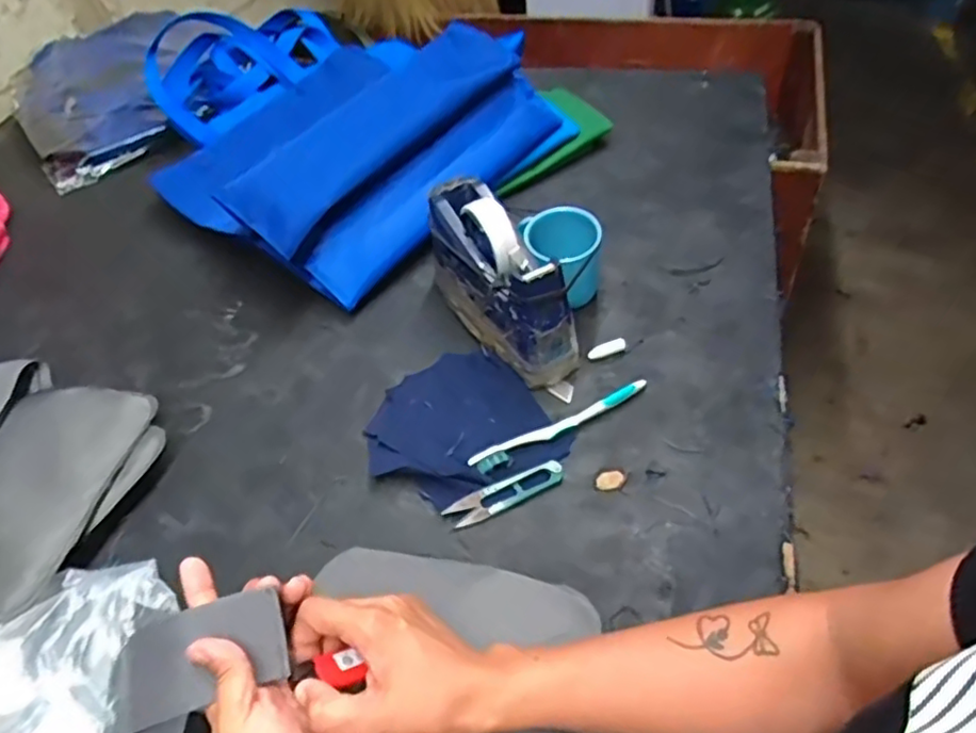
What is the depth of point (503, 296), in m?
0.62
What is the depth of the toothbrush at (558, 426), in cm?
59.2
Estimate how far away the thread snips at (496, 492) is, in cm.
55.5
